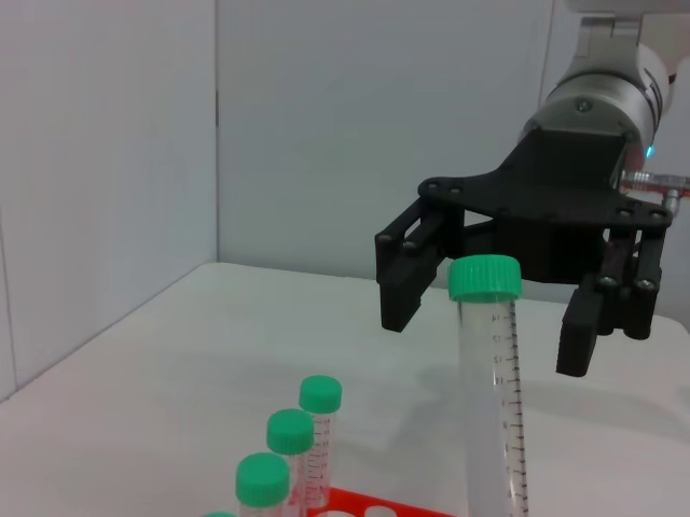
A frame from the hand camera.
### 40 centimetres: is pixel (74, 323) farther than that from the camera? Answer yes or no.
Yes

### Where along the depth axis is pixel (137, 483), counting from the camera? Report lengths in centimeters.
42.5 centimetres

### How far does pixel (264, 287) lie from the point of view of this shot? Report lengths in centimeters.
79.0 centimetres

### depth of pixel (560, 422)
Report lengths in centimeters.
53.6 centimetres

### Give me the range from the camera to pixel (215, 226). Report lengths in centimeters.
86.2 centimetres

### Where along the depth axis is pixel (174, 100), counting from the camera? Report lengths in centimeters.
70.2 centimetres

